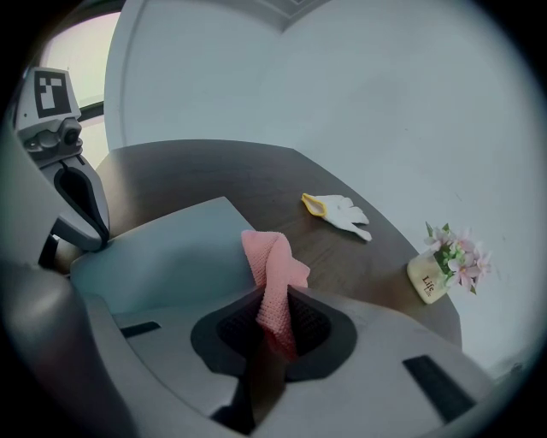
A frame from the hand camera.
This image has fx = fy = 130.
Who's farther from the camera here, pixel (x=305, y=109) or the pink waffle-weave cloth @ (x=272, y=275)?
Pixel (x=305, y=109).
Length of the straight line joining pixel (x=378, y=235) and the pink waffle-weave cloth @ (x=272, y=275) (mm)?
341 mm.
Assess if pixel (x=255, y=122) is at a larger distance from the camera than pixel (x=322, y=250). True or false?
True.
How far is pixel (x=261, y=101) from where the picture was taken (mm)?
441 mm.
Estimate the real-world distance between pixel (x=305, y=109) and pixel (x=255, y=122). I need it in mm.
305 mm.
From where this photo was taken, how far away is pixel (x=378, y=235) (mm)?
298 mm.
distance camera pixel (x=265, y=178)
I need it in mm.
306 mm.
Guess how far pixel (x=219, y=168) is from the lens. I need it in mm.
278 mm.
